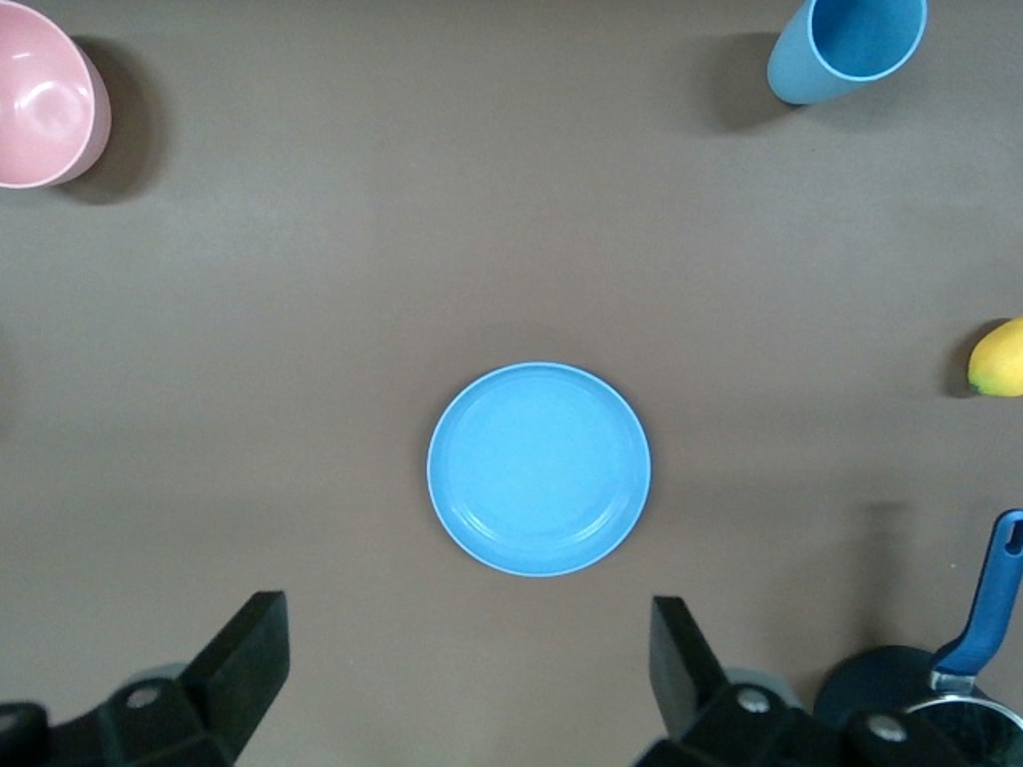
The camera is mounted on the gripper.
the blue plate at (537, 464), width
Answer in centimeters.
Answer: 20.0 cm
